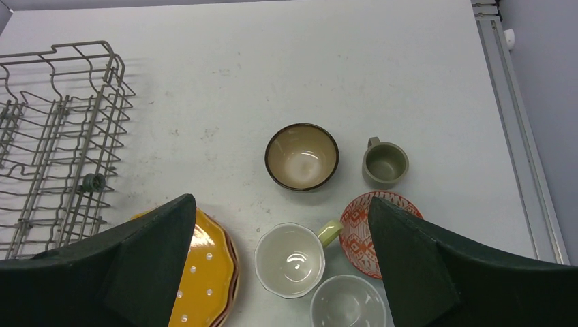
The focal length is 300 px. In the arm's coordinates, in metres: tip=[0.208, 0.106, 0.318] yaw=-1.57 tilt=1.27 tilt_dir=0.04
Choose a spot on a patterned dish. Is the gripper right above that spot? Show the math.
Patterned dish: at (356, 242)
Spot straight below the gripper: (303, 250)
Error right in the image ≈ 0.074 m
Error up in the image ≈ 0.019 m
Image right, in the arm's axes = (cos(yaw), sin(yaw)) = (cos(-1.57), sin(-1.57)) = (0.001, -1.000)
Image up, in the arm's axes = (-sin(yaw), cos(yaw)) = (1.000, 0.001)
Move = error right * image right + error up * image up = 0.074 * (0.001, -1.000) + 0.019 * (1.000, 0.001) = (0.019, -0.074) m
Target = tip + move = (0.208, 0.106) + (0.019, -0.074) = (0.227, 0.032) m
Length of the move = sqrt(0.019^2 + (-0.074)^2) = 0.076 m
Lined up (within 0.02 m)? 0.076 >= 0.02, so no
